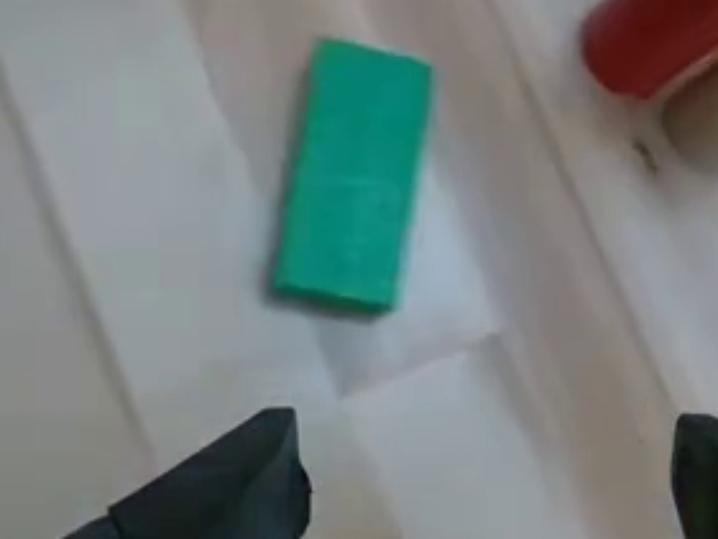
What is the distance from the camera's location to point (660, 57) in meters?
0.203

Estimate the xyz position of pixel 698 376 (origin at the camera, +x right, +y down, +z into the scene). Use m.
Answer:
(0.091, 0.029, 0.215)

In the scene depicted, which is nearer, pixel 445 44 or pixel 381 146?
pixel 381 146

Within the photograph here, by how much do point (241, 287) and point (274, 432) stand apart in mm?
104

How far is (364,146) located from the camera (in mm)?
195

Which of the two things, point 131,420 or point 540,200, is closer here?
point 131,420

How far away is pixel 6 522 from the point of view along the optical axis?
18.1cm

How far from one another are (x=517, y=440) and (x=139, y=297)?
0.317 feet

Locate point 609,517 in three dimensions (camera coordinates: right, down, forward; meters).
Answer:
(0.063, 0.062, 0.203)

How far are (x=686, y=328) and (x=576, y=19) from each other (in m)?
0.090

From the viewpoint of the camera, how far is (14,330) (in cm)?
18.9

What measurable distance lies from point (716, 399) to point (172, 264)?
0.473ft

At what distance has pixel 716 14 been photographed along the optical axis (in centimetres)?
18.0

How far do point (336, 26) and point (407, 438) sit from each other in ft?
0.345

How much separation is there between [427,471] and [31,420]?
9.0cm

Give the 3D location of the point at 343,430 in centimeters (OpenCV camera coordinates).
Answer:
(-0.3, 3.8, 19.6)

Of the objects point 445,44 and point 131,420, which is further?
point 445,44

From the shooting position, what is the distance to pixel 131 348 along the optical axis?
0.192 meters

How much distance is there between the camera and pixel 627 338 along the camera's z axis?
21.3 centimetres

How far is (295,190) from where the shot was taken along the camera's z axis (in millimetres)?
191

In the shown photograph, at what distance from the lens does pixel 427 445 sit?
199 mm
